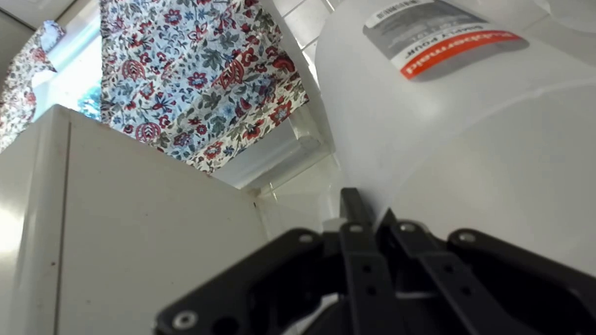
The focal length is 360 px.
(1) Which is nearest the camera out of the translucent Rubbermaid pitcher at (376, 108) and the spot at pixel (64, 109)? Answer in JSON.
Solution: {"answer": "translucent Rubbermaid pitcher at (376, 108)"}
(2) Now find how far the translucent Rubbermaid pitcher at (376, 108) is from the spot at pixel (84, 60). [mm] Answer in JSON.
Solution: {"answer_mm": 1616}
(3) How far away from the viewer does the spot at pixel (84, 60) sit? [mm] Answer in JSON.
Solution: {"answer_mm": 1448}
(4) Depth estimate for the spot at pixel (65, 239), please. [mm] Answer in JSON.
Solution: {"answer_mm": 273}
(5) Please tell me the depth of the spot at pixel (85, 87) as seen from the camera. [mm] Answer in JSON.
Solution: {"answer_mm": 1451}
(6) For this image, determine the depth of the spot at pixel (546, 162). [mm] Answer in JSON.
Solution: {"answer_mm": 187}
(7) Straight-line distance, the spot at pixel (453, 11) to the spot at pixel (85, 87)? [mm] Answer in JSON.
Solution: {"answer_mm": 1600}
